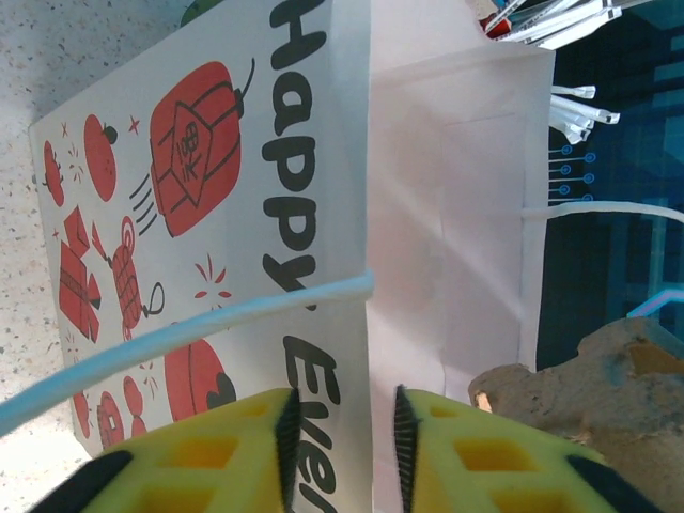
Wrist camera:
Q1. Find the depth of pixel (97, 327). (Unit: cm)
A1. 22

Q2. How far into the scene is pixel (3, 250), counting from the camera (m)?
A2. 0.25

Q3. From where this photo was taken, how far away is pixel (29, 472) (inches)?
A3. 10

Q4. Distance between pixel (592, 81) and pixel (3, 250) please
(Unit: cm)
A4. 87

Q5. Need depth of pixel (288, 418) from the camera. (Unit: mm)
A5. 78

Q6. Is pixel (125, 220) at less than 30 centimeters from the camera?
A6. yes

